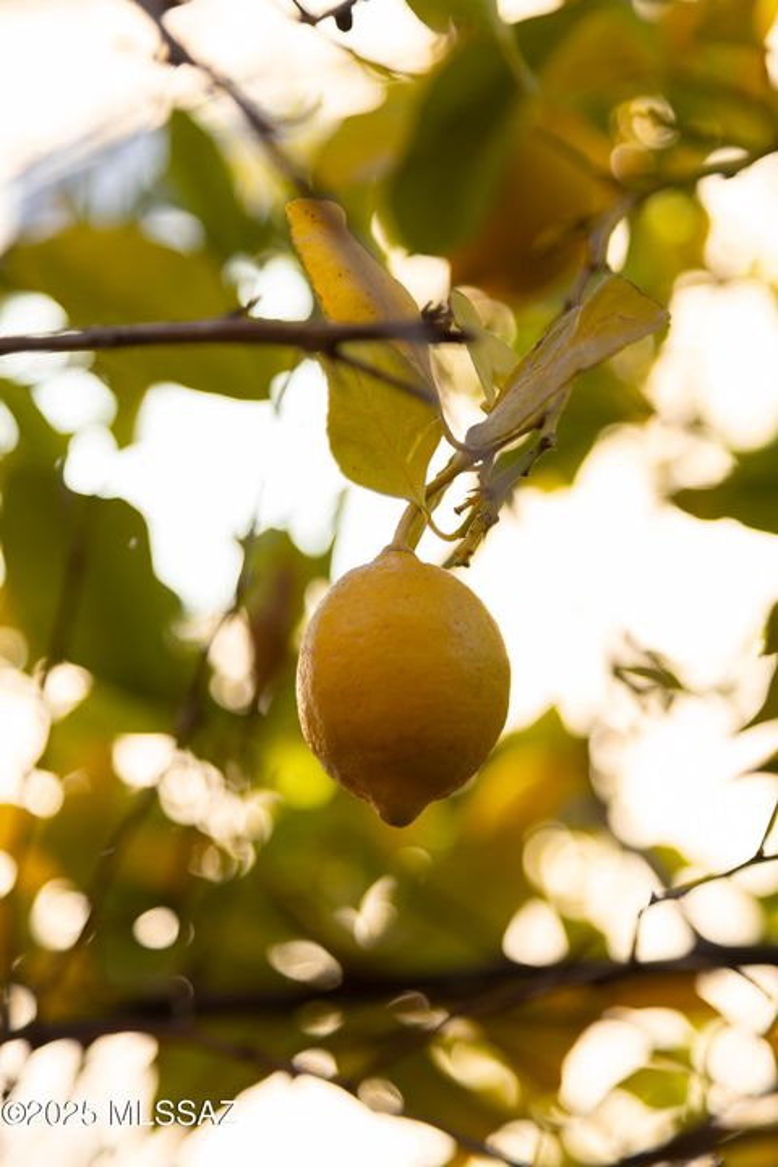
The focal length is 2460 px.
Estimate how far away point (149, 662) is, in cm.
107.0
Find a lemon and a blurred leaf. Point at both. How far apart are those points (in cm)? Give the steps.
Lemon: at (401, 683), depth: about 73.2 cm
Blurred leaf: at (362, 397), depth: about 74.9 cm
Gap across the image: about 8.7 cm
Depth gap = 74.9 - 73.2 = 1.7 cm
Straight-line distance = sqrt(gap across the image^2 + depth gap^2) = sqrt(8.7^2 + 1.7^2) = 8.9 cm
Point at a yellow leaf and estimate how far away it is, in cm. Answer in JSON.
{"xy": [569, 355], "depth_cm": 69.7}
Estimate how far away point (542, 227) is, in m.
1.034
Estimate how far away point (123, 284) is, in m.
1.012
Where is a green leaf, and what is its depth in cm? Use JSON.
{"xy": [456, 151], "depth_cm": 99.4}
